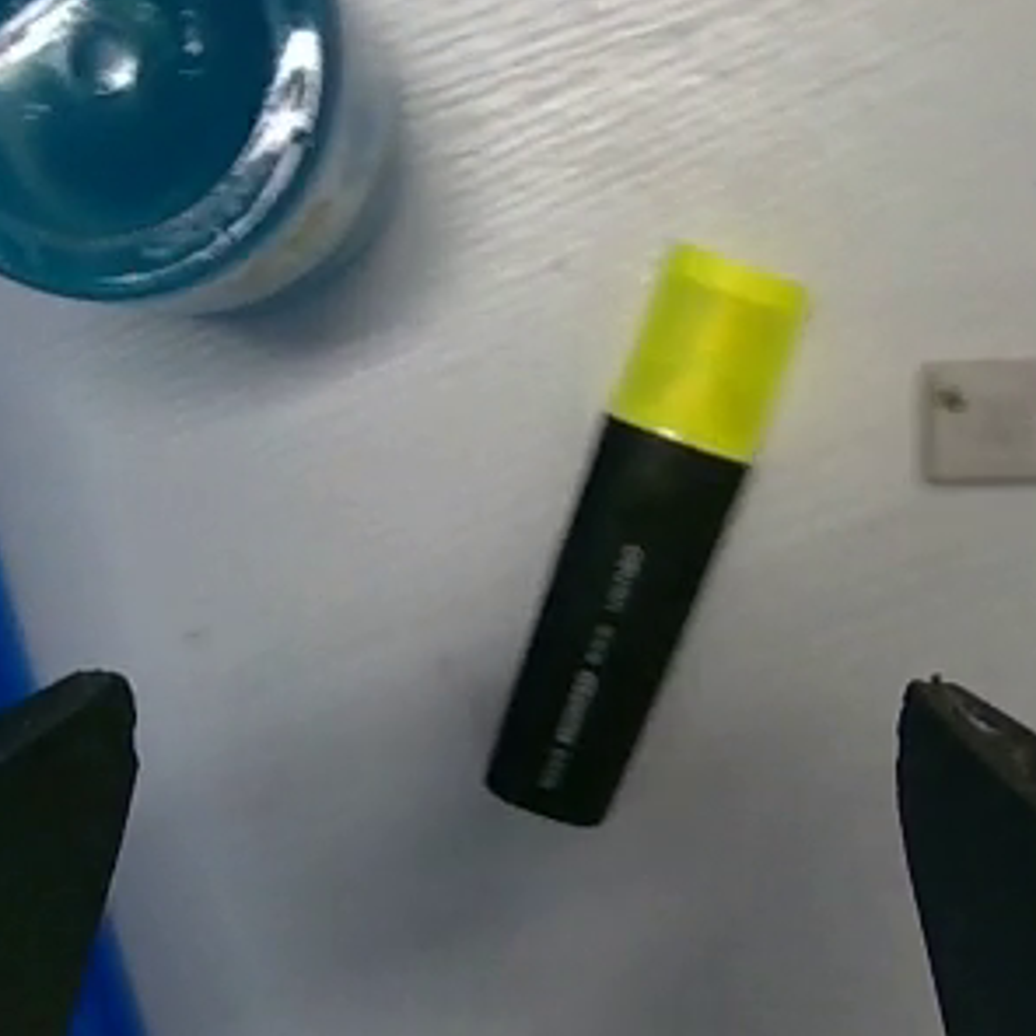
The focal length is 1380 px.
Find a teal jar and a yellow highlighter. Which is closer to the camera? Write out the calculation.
Teal jar: at (131, 99), depth ≈ 17.7 cm
Yellow highlighter: at (698, 390), depth ≈ 23.4 cm
Depths: 17.7 < 23.4
Closer to the camera: teal jar
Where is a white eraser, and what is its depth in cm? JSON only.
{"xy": [999, 418], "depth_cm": 23.8}
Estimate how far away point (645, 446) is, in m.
0.236
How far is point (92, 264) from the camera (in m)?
0.181
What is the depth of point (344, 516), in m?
0.255
